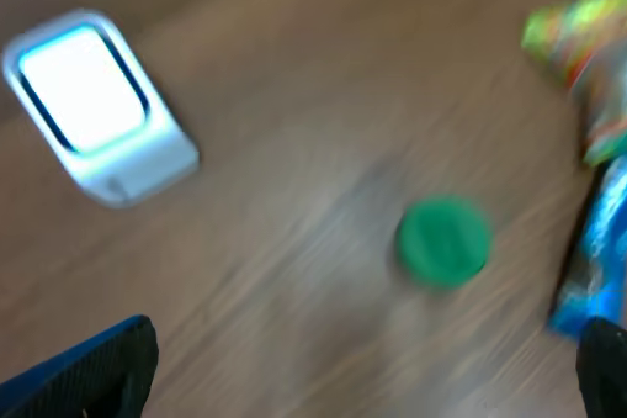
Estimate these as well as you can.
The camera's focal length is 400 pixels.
Is the gap between the fingertips and the scanner located at (x=89, y=98) smaller than 0.19 meters? (Y/N)
=> N.
